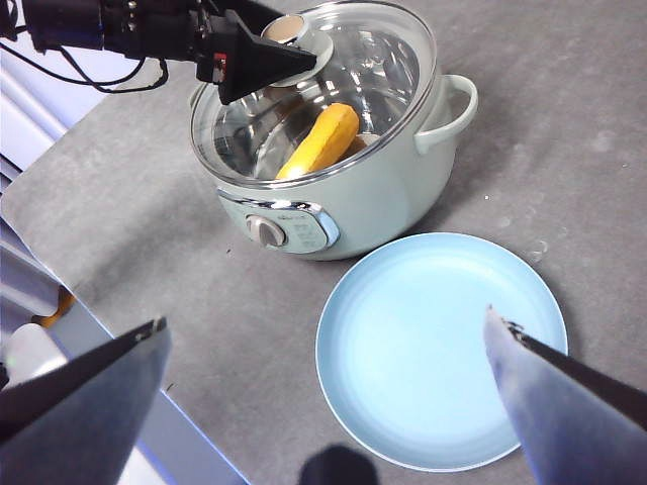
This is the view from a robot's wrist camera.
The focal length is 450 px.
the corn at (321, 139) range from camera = 0.449 m
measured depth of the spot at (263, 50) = 0.367 m
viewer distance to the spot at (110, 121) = 0.765 m
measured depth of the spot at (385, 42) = 0.436 m
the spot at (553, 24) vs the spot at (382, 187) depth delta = 0.178 m
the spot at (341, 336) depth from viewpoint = 0.411 m
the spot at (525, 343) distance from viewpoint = 0.114 m
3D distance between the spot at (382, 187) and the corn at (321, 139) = 0.104 m
